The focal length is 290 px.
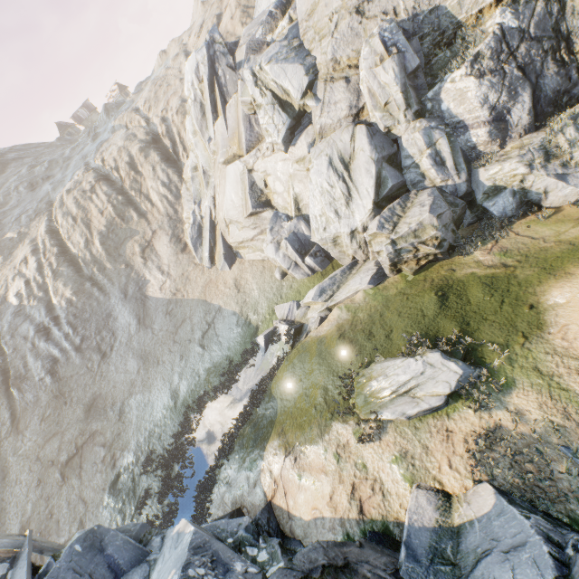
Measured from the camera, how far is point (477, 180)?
1207 centimetres

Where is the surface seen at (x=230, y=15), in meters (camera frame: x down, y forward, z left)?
(-30.31, 32.06, 6.56)

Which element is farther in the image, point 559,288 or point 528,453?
point 559,288

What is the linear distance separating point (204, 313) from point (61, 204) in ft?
96.8

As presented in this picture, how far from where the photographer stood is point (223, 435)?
15680mm

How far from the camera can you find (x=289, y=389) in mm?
13711

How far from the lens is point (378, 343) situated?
11.4 meters

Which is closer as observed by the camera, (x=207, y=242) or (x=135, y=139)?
(x=207, y=242)

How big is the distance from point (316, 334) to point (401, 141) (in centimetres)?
1009

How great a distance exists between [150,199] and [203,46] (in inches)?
619

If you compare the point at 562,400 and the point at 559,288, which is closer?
the point at 562,400

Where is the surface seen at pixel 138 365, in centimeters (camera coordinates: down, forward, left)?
(617, 2338, 1216)

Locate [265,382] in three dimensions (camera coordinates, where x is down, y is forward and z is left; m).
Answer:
(5.04, 15.73, 1.30)

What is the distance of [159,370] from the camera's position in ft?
72.6

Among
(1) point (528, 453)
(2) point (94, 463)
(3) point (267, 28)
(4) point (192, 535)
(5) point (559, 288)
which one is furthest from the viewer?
(2) point (94, 463)

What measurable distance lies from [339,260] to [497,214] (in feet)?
24.8

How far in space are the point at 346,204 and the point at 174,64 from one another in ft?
142

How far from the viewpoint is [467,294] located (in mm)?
10484

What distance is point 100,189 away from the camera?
34781 mm

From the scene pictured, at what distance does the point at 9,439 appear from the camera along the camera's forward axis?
23.6 meters

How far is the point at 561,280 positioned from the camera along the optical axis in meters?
8.54

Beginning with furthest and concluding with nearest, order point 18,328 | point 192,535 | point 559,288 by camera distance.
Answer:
point 18,328, point 559,288, point 192,535

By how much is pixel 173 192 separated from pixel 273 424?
2599 centimetres
